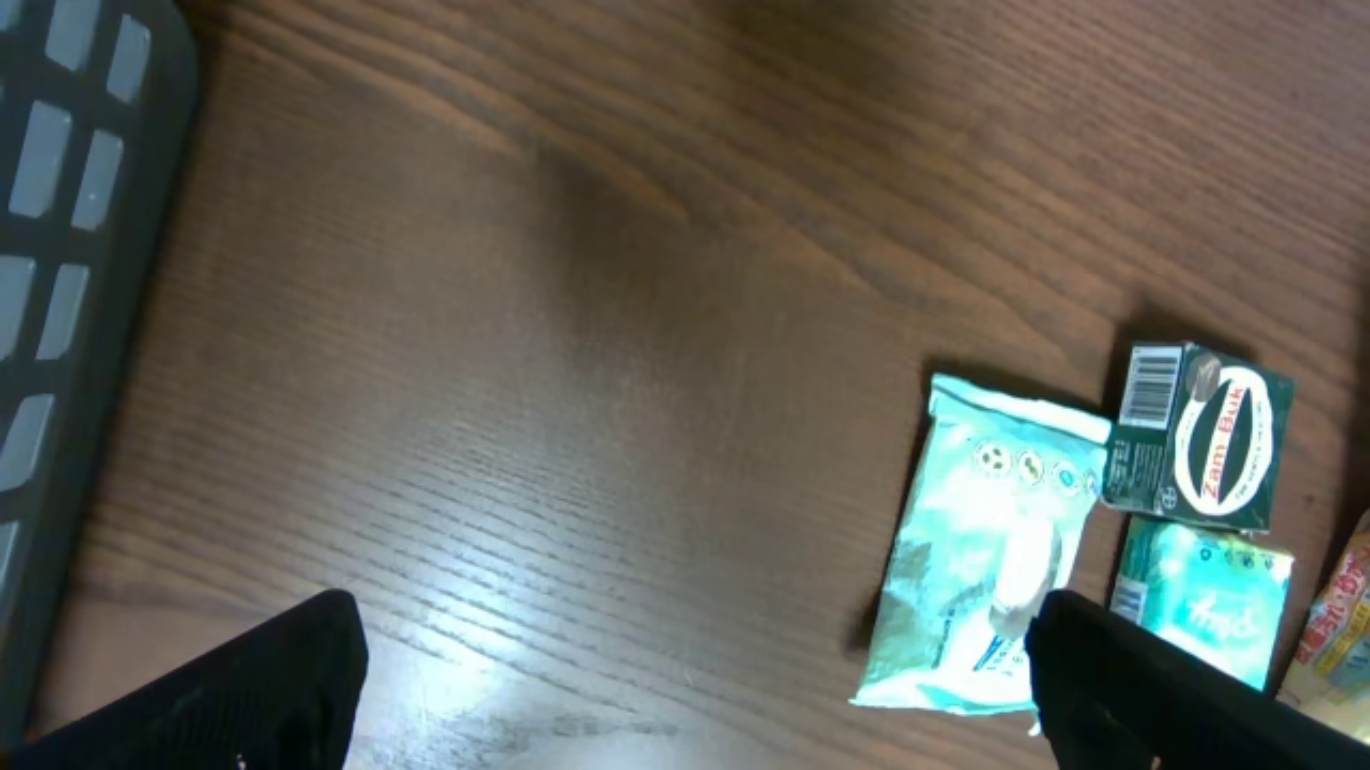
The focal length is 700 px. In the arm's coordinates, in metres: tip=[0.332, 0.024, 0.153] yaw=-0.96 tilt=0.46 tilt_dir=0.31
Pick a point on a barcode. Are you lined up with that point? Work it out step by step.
Barcode: at (1152, 371)
Spot straight below the gripper: (623, 471)
Gap right in the image: about 0.196 m
Gap up in the image: about 0.037 m
Image right, in the arm's axes = (cos(yaw), sin(yaw)) = (cos(-0.96), sin(-0.96)) = (0.574, -0.819)
Image up, in the arm's axes = (-sin(yaw), cos(yaw)) = (0.819, 0.574)
Move = gap right * image right + gap up * image up = 0.196 * (0.574, -0.819) + 0.037 * (0.819, 0.574) = (0.143, -0.139) m
Goal = tip + move = (0.332, 0.024) + (0.143, -0.139) = (0.475, -0.115) m
Length of the move = sqrt(0.143^2 + (-0.139)^2) = 0.199 m
Lined up (within 0.02 m)? 0.199 >= 0.02, so no
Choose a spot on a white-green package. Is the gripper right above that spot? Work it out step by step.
White-green package: at (1007, 480)
Spot straight below the gripper: (623, 471)
Gap right in the image: about 0.135 m
Gap up in the image: about -0.001 m
Image right, in the arm's axes = (cos(yaw), sin(yaw)) = (cos(-0.96), sin(-0.96)) = (0.574, -0.819)
Image up, in the arm's axes = (-sin(yaw), cos(yaw)) = (0.819, 0.574)
Move = gap right * image right + gap up * image up = 0.135 * (0.574, -0.819) + (-0.001) * (0.819, 0.574) = (0.077, -0.111) m
Goal = tip + move = (0.332, 0.024) + (0.077, -0.111) = (0.409, -0.087) m
Length of the move = sqrt(0.077^2 + (-0.111)^2) = 0.135 m
Lined up (within 0.02 m)? 0.135 >= 0.02, so no
